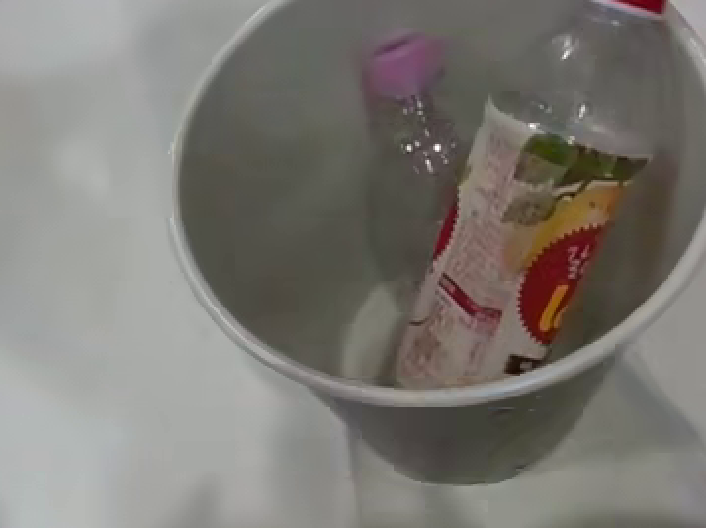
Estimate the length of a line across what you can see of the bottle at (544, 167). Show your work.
Physical size ~ 6.4 cm
Edge pixels: (477, 131), (618, 207)
Size in the image = sqrt((618 - 477)**2 + (207 - 131)**2) = 160 px
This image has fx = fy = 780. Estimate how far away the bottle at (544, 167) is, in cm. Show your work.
Depth = focal length * physical size / size in the image = 780 * 6.4 / 160 = 31.2 cm
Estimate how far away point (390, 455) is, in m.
0.429
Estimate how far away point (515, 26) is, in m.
0.342
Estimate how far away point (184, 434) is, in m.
0.511
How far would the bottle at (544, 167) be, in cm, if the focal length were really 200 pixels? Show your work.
Depth = focal length * physical size / size in the image = 200 * 6.4 / 160 = 8.0 cm
